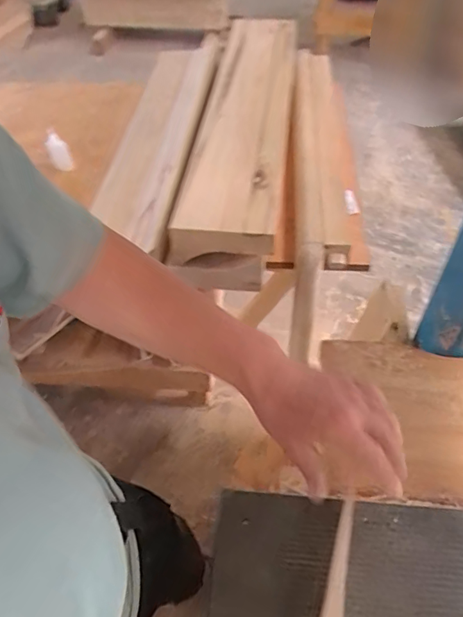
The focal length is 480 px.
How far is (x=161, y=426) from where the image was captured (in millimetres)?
1491

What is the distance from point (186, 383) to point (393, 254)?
100.5 centimetres

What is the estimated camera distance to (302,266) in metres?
0.85

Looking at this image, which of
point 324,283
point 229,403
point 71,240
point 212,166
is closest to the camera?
point 71,240

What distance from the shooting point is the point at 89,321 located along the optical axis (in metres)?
0.46

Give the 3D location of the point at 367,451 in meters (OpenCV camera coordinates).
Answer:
(0.119, 0.125, 0.417)

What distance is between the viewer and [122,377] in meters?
1.39

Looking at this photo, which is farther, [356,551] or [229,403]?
[229,403]

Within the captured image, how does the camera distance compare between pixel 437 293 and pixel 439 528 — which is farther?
pixel 437 293

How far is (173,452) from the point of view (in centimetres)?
143.1

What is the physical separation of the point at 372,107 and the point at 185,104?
1.61m

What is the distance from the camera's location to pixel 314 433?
42.4cm

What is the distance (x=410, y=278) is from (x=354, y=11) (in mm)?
1317

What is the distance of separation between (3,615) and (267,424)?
0.25 metres

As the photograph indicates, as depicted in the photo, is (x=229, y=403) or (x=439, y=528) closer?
(x=439, y=528)

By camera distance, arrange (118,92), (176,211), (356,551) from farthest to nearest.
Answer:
(118,92), (176,211), (356,551)

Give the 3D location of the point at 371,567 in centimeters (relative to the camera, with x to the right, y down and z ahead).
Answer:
(13.1, 24.3, 44.7)

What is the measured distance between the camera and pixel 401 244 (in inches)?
74.50

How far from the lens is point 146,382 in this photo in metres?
1.40

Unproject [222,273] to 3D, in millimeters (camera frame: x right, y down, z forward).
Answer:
(-16, -59, 801)

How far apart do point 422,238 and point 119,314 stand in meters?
1.73

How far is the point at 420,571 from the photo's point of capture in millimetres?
444

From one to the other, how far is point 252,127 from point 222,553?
0.80 meters
